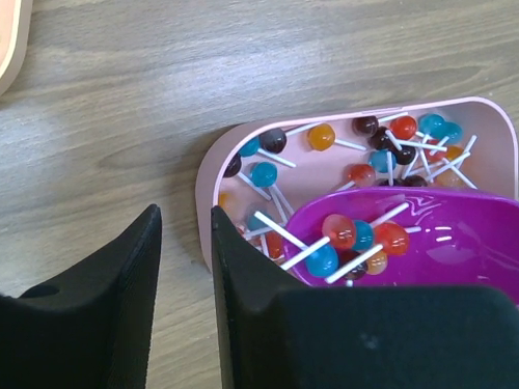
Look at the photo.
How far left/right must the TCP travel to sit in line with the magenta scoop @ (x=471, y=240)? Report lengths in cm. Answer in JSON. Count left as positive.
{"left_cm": -13.5}

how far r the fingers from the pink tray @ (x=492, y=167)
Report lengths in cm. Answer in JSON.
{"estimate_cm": 21.2}

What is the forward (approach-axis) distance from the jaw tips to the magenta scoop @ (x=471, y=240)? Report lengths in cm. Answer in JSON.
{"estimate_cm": 1.3}

